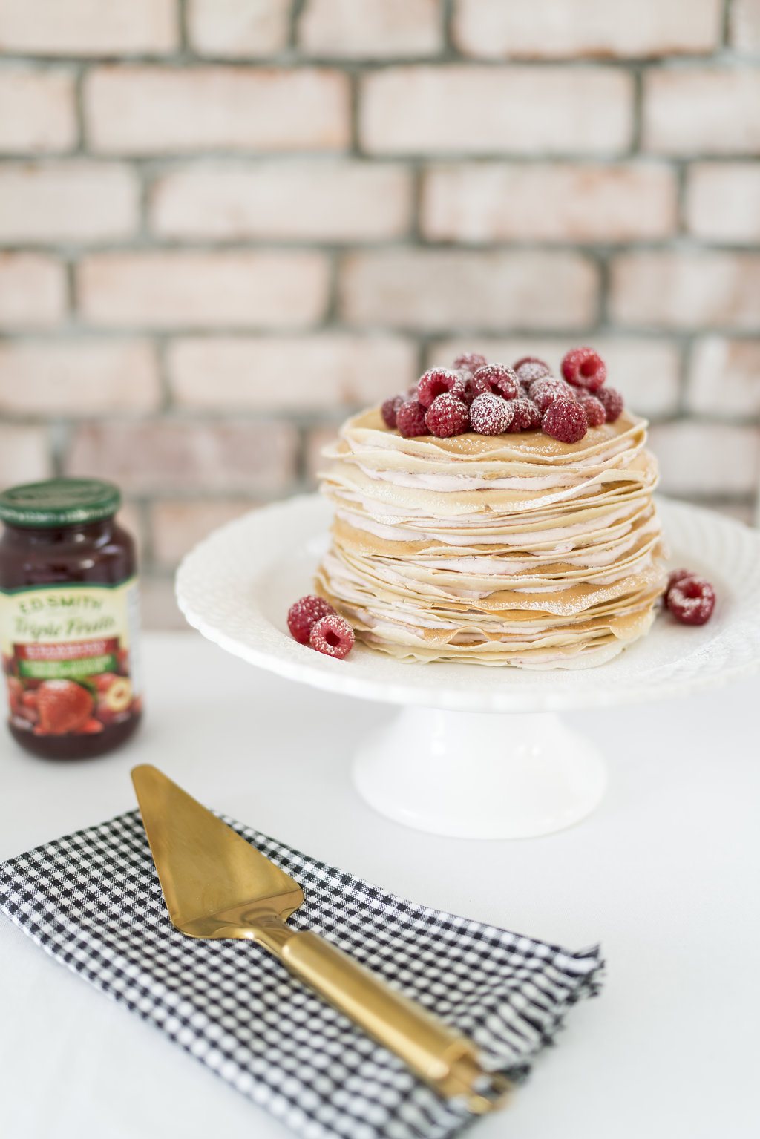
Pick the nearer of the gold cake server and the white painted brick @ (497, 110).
The gold cake server.
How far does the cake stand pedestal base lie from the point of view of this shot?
It's 795 mm away.
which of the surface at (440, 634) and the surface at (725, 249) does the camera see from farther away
It would be the surface at (725, 249).
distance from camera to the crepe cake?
770 mm.
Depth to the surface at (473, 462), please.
I'd estimate 761 mm.
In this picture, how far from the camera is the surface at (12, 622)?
817 mm.
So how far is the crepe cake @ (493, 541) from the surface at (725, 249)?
Best guess: 445 mm.
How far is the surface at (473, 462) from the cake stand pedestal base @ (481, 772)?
approx 165 mm
